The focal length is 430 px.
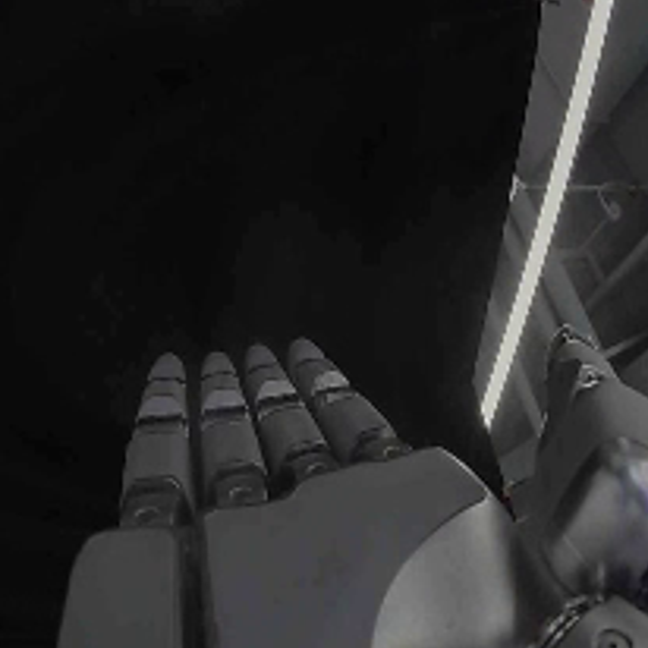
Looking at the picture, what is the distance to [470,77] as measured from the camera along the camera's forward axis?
91.8 cm

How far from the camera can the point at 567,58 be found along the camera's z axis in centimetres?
217.2

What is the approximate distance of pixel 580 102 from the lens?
55.94 inches

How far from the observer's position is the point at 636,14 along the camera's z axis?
5.441 feet

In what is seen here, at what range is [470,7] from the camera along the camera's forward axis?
873 millimetres

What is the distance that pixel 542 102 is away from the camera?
2.313 meters

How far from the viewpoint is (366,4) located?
0.792m

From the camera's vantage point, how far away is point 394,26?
0.820 meters

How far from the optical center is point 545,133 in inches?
93.00
